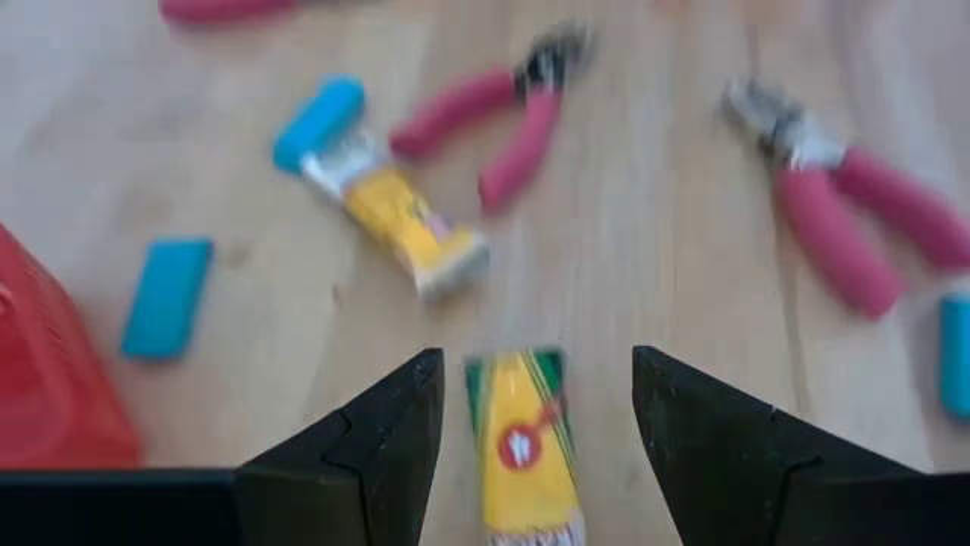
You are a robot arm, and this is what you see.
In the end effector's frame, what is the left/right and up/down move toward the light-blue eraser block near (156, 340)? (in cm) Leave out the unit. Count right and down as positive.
(-13.6, 2.9)
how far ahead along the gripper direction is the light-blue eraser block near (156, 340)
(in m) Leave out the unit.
0.068
